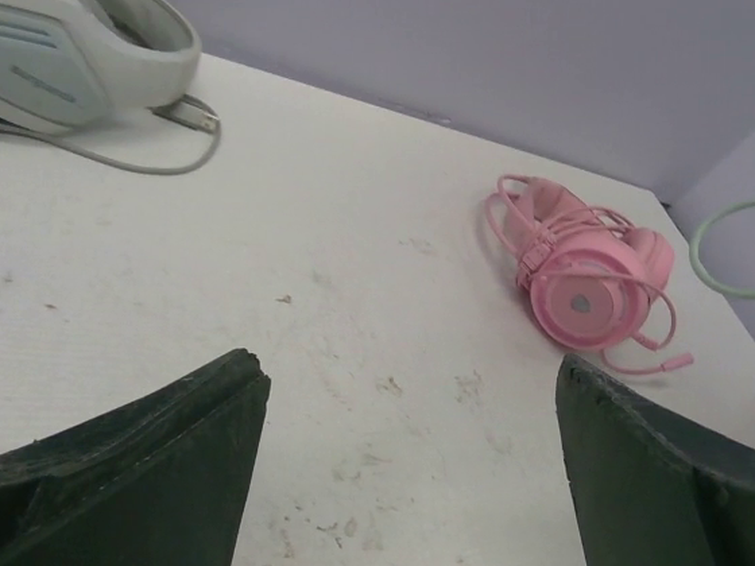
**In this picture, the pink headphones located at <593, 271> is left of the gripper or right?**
Right

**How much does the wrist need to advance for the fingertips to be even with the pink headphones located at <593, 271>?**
~24.1 centimeters

